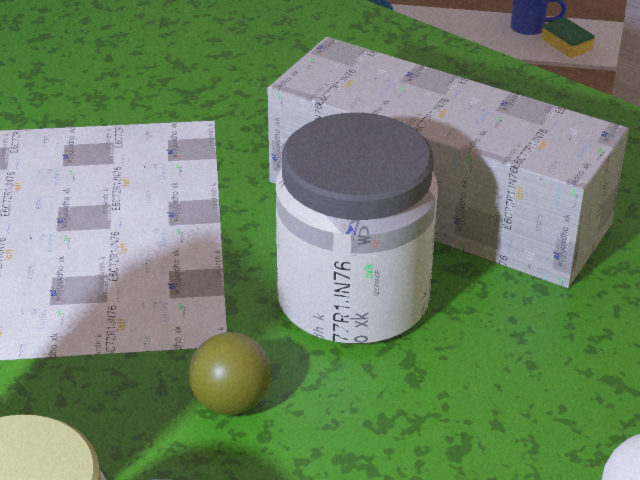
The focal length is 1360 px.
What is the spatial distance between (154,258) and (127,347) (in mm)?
73

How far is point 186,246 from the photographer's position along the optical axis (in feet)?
2.509

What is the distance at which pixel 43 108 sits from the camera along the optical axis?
874 mm

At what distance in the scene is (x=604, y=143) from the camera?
728mm

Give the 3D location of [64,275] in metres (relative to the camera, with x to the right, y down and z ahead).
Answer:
(-0.140, 0.019, 0.744)

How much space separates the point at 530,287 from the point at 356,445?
15.2cm

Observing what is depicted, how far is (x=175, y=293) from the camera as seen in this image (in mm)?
733

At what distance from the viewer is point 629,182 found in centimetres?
81.5

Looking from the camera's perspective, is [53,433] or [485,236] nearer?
[53,433]

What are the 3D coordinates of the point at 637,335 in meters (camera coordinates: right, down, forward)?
(0.166, 0.050, 0.710)

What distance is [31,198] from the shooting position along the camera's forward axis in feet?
2.621

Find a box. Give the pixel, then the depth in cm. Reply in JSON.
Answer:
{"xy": [486, 154], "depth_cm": 72.0}

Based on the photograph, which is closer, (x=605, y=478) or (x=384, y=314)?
(x=605, y=478)

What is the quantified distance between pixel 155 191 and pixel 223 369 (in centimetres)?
19.7

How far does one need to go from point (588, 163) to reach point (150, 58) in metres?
0.342

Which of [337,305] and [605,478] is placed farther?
[337,305]

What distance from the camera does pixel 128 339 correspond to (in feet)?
2.312

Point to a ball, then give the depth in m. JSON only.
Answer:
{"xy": [229, 373], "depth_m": 0.638}

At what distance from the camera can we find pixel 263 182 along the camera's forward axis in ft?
2.668
